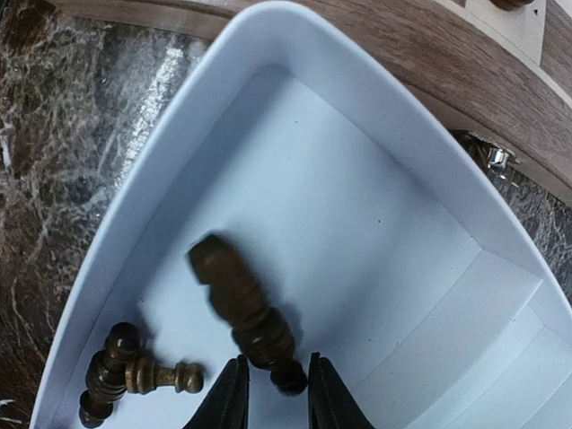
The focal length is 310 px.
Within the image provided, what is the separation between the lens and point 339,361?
0.10m

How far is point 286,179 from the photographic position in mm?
86

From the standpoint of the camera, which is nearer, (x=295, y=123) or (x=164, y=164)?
(x=164, y=164)

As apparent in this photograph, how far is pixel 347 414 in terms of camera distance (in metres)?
0.06

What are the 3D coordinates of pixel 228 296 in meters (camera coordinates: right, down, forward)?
(-0.016, 0.023, 0.081)

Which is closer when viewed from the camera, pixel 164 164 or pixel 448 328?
pixel 164 164

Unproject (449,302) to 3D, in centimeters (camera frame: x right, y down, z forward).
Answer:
(6.0, 3.2, 9.9)

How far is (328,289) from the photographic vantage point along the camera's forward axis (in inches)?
3.77

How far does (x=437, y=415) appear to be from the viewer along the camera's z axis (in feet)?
0.40

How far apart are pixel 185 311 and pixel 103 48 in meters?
0.09

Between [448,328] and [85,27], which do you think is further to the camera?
[448,328]

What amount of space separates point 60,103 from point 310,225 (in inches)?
3.47

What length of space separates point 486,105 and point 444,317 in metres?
0.07

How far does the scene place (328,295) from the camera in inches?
3.79

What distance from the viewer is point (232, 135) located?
8.2 cm

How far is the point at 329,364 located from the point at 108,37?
0.396ft

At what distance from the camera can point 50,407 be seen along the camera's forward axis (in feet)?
0.25

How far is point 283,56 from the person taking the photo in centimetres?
6.9

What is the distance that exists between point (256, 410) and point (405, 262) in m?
0.08

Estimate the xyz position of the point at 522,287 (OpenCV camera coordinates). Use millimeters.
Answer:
(73, 22, 74)

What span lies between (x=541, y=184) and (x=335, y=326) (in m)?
0.10
